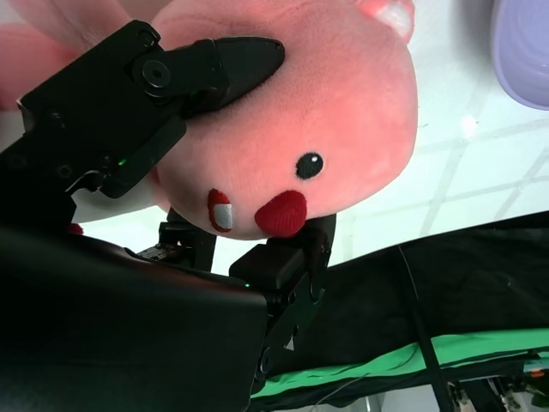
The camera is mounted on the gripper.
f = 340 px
Looking at this photo, what's the depth of point (497, 112)? Roughly is fine.
Answer:
25 cm
How much farther than point (314, 22) is point (449, 306) from the camera? Roughly is fine.
Answer:
59 cm
I want to know how far point (328, 132) is from the camera. Roughly is fine.
Answer:
11 cm
Point (328, 132) to point (449, 306), how far? Roughly is fine.
Answer:
71 cm
Which has the larger distance to the camera, point (191, 137) or point (332, 279)?
Answer:
Point (332, 279)
Can you tell how far point (406, 365) is from the camera? Roughly is fine.
Answer:
70 cm
